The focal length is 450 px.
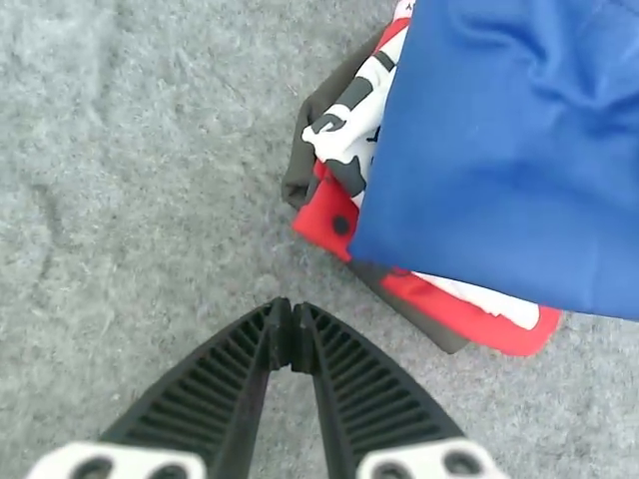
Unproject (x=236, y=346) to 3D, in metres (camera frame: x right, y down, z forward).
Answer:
(-0.022, 0.026, 0.110)

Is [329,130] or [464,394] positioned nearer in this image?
[329,130]

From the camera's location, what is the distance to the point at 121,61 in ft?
0.695

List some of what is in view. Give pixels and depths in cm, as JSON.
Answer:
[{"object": "red shirt", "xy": [439, 300], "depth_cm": 21.6}, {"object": "black-and-white patterned shirt", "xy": [344, 120], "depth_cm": 19.5}, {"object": "blue shirt", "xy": [509, 140], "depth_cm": 19.6}]

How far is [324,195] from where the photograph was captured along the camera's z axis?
0.202 metres

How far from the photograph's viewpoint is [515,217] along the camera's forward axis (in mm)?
189

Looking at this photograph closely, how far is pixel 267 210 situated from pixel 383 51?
93 mm

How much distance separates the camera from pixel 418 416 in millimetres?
88

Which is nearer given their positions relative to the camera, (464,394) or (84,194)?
(84,194)

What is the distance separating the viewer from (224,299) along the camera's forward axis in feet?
0.716

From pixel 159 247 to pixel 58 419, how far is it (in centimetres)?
8.5

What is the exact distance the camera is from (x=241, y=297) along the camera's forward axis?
221 millimetres

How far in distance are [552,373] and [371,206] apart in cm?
17.3

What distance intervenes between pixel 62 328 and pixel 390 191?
6.11 inches

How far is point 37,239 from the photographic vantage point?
0.198 m

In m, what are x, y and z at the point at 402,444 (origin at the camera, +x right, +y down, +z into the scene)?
(0.013, 0.037, 0.081)

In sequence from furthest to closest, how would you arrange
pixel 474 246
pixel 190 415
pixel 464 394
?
1. pixel 464 394
2. pixel 474 246
3. pixel 190 415

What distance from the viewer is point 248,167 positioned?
22.5 cm
